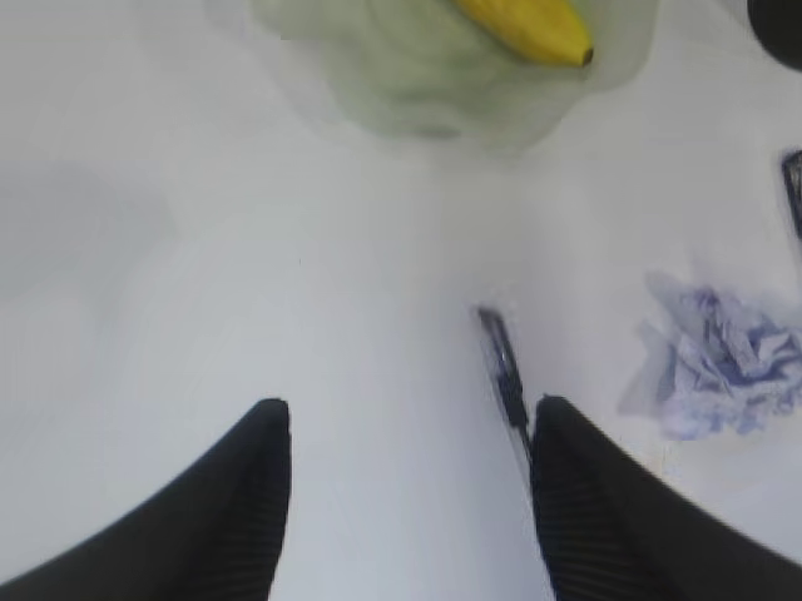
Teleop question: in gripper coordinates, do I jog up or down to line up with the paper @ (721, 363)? Down.
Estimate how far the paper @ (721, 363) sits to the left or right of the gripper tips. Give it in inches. 6 in to the right.
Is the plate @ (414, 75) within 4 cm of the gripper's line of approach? No.
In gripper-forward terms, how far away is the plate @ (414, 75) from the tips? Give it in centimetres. Around 27 cm.
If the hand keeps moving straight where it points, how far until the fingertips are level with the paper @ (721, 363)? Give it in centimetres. Around 19 cm.
